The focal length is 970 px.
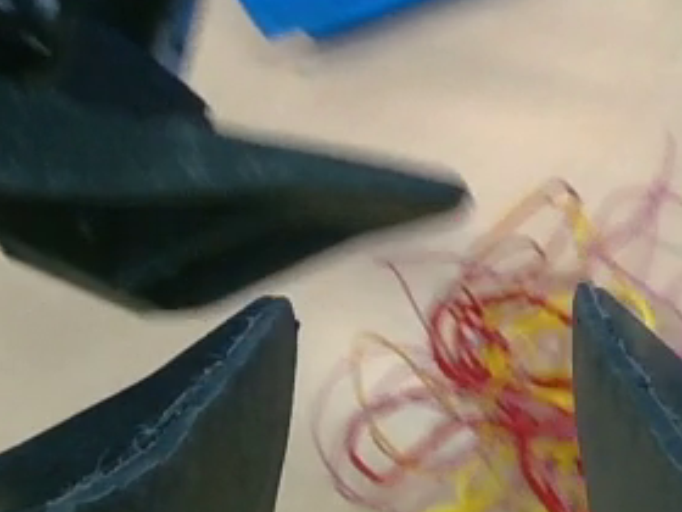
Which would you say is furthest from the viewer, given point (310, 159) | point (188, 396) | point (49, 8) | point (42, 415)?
point (42, 415)

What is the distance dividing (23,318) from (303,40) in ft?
0.679

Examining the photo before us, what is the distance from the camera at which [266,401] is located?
0.420 feet

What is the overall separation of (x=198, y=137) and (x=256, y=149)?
0.038 feet

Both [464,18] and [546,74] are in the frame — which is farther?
[464,18]

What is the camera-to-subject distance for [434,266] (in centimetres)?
41.1

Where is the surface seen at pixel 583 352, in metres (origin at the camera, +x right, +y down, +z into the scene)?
(0.035, 0.014, 0.135)

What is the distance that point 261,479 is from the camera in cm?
12.7

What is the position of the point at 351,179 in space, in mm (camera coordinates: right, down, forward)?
(3, -16, 196)

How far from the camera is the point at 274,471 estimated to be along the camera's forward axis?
0.441 ft

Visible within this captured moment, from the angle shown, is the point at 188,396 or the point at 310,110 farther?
the point at 310,110

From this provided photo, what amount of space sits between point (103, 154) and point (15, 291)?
0.372 meters

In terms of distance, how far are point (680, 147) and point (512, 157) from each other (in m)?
0.075

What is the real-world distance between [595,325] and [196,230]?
108 mm

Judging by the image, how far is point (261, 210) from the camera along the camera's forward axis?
8.01 inches

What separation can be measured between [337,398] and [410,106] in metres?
0.153

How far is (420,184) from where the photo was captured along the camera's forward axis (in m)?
0.200

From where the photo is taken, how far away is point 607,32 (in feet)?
1.425

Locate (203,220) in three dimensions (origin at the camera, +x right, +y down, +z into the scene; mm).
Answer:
(-29, -8, 209)

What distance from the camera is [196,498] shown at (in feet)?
0.322

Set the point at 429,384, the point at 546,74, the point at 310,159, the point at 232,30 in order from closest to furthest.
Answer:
1. the point at 310,159
2. the point at 429,384
3. the point at 546,74
4. the point at 232,30

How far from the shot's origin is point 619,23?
43.4 centimetres

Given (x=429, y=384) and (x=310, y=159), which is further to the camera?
(x=429, y=384)
